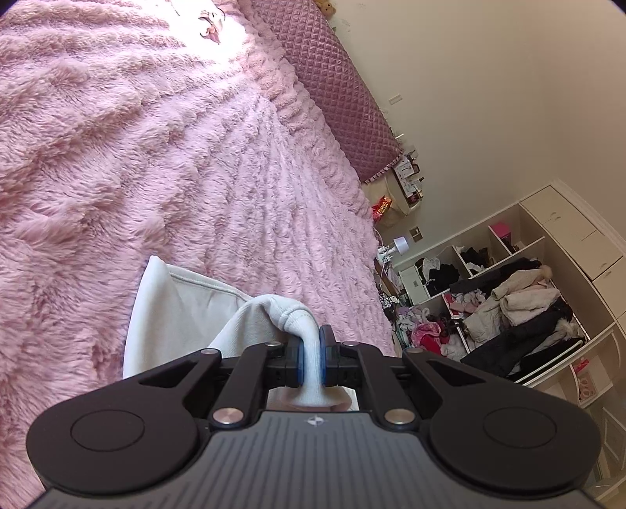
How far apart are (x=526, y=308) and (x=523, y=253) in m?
0.674

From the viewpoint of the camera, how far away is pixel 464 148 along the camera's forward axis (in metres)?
2.116

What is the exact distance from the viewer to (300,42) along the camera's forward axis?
1357mm

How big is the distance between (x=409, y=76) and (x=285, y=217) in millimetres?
1841

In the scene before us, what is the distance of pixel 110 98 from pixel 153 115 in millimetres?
83

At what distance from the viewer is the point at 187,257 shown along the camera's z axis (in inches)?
10.85

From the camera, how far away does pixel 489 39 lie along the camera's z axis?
145.5cm

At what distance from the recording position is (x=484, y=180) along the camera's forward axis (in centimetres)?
231.0

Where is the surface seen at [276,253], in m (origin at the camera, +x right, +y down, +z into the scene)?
(-0.066, -0.013, 0.502)

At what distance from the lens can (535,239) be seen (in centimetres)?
234.8

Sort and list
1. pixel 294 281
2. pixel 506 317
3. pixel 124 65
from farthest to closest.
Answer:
pixel 506 317 → pixel 294 281 → pixel 124 65

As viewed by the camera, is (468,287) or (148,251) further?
(468,287)

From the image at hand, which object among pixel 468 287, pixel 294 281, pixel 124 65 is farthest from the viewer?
pixel 468 287

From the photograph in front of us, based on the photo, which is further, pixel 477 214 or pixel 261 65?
pixel 477 214

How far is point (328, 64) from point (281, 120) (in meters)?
0.639

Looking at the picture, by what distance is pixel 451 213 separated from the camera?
8.360 ft

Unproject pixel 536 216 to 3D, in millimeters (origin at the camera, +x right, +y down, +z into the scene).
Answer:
(2200, -444, 2240)

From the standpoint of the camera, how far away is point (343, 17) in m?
1.450

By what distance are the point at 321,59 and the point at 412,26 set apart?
804 millimetres

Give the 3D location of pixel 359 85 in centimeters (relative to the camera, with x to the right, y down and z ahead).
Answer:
(29.3, -113.0, 161.6)

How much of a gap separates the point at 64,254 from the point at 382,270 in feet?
5.094

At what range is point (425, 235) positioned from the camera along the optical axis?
270.1 cm
